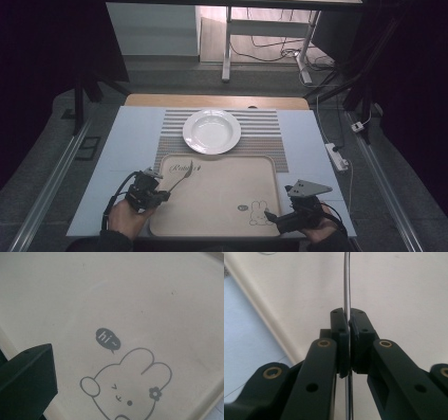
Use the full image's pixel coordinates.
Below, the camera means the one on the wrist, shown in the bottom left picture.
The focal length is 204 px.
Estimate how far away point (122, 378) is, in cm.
18.7
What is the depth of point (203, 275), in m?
0.249
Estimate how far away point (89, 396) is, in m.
0.179
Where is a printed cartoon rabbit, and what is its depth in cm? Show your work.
Position in the image: (126, 395)
Opposite edges: (102, 413), (163, 363)
Size in pixels = sqrt((163 - 102)^2 + (413 - 363)^2) = 79 px
True size ≈ 7.1 cm
Distance from the camera = focal length * true size / size in pixels = 204 * 7.1 / 79 = 18.3 cm
